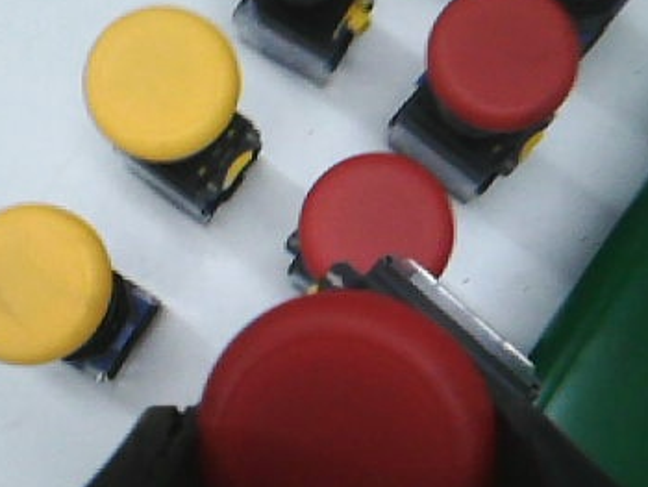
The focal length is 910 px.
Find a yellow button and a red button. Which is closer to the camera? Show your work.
Yellow button: pixel (30, 269), depth ≈ 21.6 cm
Red button: pixel (347, 413), depth ≈ 11.2 cm
Depths: 11.2 < 21.6
Closer to the camera: red button
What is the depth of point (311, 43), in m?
0.274
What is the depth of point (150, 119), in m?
0.222
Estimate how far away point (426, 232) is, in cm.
21.9
